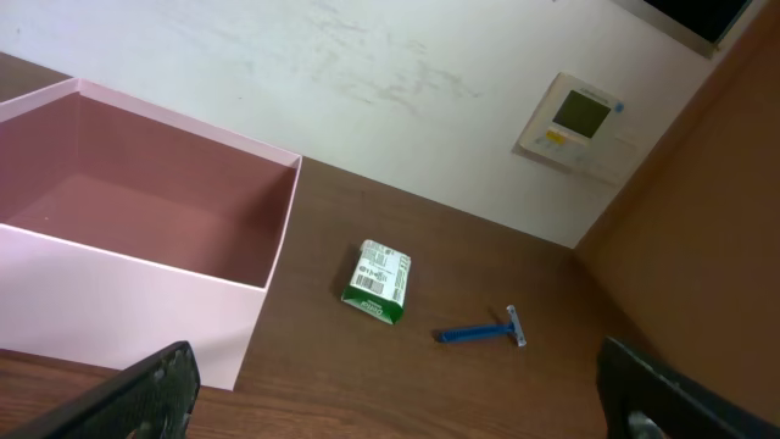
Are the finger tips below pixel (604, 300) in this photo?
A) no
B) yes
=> B)
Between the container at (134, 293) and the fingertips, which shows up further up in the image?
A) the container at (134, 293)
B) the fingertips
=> A)
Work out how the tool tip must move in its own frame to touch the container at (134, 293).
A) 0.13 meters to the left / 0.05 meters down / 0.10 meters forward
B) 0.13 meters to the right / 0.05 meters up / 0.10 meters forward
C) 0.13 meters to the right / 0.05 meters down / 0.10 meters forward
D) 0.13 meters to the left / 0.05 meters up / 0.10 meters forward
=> A)
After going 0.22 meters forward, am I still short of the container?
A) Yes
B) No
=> B)
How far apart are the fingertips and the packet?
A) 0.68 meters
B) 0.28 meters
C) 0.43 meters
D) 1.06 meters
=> B)
